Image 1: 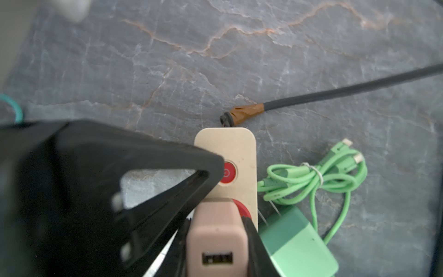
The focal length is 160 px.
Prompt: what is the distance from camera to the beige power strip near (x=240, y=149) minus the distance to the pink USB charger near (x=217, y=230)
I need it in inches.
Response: 1.9 in, approximately.

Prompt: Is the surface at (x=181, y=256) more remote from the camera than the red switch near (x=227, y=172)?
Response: No.

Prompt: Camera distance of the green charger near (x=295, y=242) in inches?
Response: Close to 4.4 in.

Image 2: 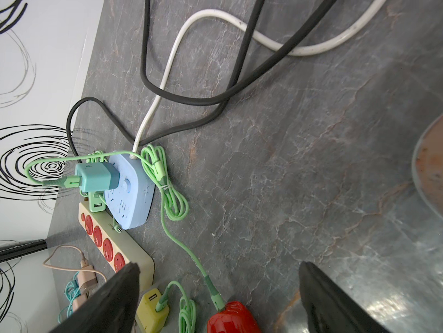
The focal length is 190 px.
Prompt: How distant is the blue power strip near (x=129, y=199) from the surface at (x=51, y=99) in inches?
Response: Somewhere around 16.2 in.

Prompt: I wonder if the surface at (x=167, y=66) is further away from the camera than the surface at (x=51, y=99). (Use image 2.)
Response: No.

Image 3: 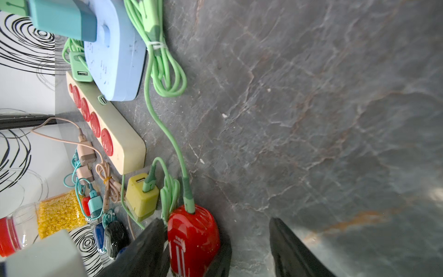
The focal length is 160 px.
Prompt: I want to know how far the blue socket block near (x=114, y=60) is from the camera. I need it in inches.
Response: Estimated at 6.0 in.

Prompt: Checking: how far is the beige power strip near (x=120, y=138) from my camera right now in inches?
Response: About 7.8 in.

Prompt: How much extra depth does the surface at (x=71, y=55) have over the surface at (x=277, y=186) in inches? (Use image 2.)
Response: 10.2 in.

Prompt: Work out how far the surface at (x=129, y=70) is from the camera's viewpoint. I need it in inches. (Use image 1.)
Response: The depth is 5.5 in.

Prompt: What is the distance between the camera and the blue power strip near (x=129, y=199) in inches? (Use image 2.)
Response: About 10.5 in.

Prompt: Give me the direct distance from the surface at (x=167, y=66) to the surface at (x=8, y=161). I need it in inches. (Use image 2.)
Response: That's roughly 23.8 in.

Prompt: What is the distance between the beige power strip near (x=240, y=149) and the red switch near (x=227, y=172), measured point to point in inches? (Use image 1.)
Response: Estimated: 0.7 in.

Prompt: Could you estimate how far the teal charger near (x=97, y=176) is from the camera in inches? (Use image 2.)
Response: It's roughly 10.0 in from the lens.

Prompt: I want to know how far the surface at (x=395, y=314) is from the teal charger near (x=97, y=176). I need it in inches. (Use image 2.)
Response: Roughly 12.7 in in a straight line.

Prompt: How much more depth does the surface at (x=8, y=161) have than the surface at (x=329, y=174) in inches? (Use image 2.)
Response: Estimated 14.8 in.

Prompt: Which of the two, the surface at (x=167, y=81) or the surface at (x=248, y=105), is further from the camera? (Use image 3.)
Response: It's the surface at (x=167, y=81).

